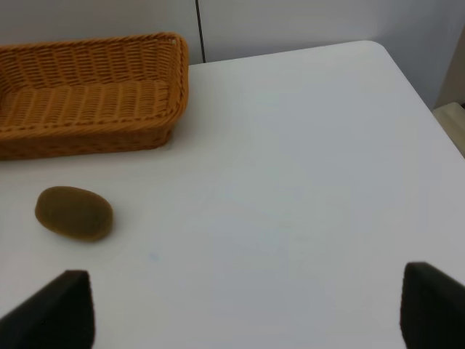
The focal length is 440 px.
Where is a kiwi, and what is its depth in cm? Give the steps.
Position in the image: (73, 212)
Endpoints: (36, 202), (112, 223)
Size in pixels = √((112 - 36)² + (223 - 202)²) = 79 px
Actual size ≈ 7.6 cm
Depth = focal length × actual size / size in pixels = 440 × 7.6 / 79 = 42.3 cm
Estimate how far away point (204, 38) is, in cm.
67.8
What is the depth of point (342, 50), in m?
0.678
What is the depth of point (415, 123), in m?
0.550
